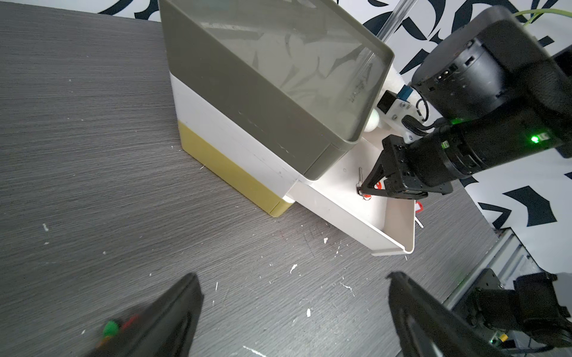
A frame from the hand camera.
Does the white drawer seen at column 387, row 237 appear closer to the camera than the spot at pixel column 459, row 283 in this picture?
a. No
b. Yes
b.
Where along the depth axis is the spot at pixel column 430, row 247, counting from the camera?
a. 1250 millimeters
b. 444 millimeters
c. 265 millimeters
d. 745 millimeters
b.
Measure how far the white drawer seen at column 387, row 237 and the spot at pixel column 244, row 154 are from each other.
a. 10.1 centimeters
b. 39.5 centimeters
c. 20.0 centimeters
c.
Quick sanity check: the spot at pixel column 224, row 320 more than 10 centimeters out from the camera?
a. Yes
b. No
a.
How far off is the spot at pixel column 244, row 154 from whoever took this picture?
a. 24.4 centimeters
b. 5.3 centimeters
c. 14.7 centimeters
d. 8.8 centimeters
a.
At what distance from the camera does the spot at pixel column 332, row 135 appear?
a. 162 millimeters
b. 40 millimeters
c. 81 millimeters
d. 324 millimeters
a.
